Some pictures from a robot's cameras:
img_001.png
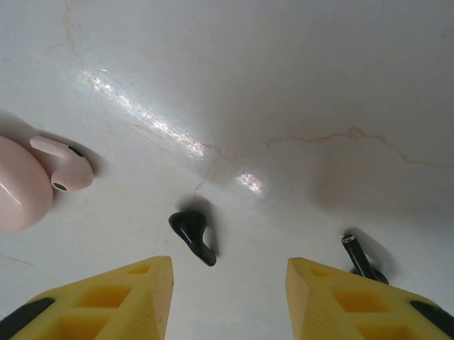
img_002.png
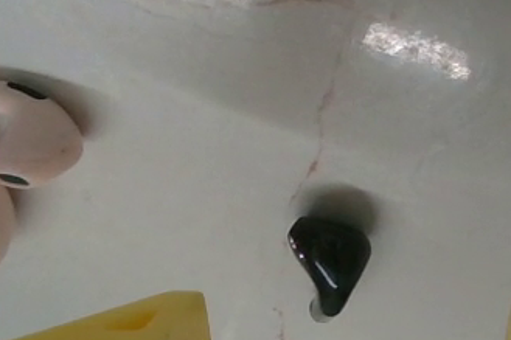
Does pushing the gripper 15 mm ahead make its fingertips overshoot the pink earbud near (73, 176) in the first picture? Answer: Nope.
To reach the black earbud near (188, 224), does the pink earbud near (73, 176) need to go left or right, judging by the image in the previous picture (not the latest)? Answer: Right.
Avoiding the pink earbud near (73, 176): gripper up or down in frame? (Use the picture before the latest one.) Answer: Down.
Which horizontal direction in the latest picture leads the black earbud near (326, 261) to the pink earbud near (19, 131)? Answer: Left.
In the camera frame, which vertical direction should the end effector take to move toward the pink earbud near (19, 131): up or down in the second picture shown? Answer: Up.
